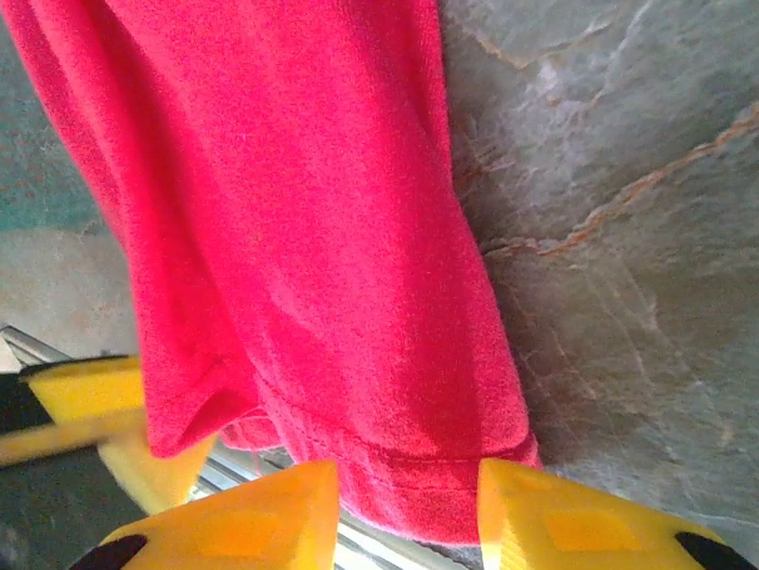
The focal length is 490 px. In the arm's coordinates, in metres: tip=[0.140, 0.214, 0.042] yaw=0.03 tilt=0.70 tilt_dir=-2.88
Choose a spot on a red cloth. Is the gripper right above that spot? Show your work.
Red cloth: pixel (257, 143)
Spot straight below the gripper: (444, 441)
Error right in the image ≈ -0.049 m
Error up in the image ≈ 0.052 m
Image right, in the arm's axes = (cos(yaw), sin(yaw)) = (cos(0.03), sin(0.03)) = (1.000, 0.030)
Image up, in the arm's axes = (-sin(yaw), cos(yaw)) = (-0.030, 1.000)
Move = error right × image right + error up × image up = -0.049 × (1.000, 0.030) + 0.052 × (-0.030, 1.000) = (-0.051, 0.051) m
Target = tip + move = (0.140, 0.214) + (-0.051, 0.051) = (0.089, 0.265) m
Length of the move = √((-0.051)² + 0.051²) = 0.072 m
Lined up (within 0.02 m)? 0.072 ≥ 0.02, so no
